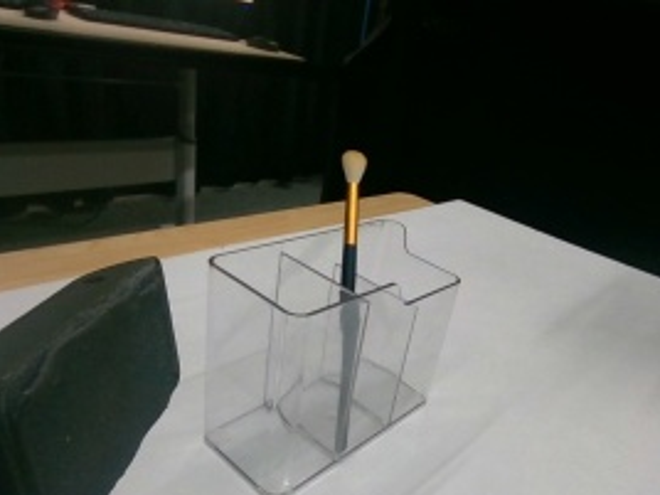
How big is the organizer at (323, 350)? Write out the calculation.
Actual size ~ 12.4 cm
Edge pixels: (332, 230), (332, 464)
Apparent size = 464 - 230 = 234 px
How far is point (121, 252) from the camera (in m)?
0.466
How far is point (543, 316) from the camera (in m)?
0.492
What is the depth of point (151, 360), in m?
0.075
